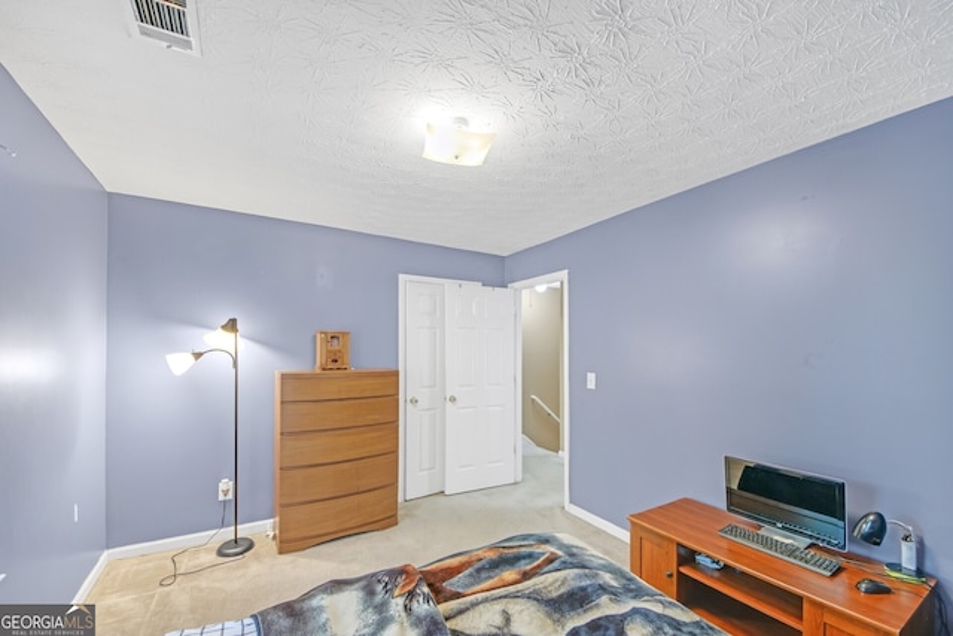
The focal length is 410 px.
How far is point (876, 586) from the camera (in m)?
1.560
